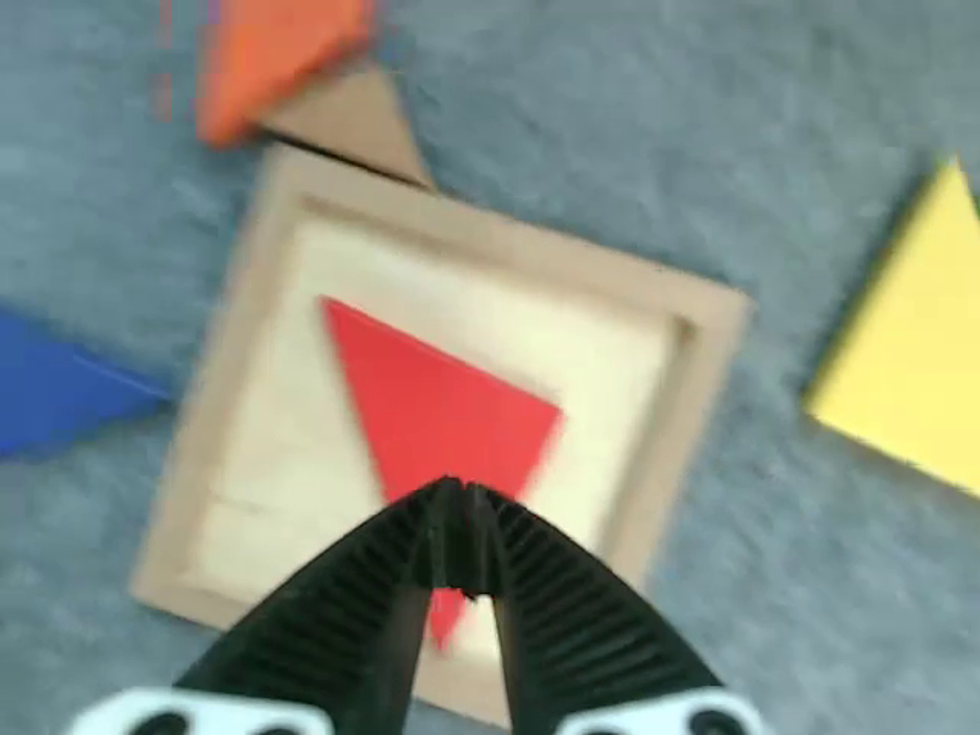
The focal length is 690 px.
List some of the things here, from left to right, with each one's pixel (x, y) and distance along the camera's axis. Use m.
- blue triangle block: [54, 392], 0.177 m
- orange block: [259, 52], 0.170 m
- wooden tray: [270, 464], 0.174 m
- brown cardboard piece: [354, 114], 0.168 m
- yellow block: [901, 380], 0.163 m

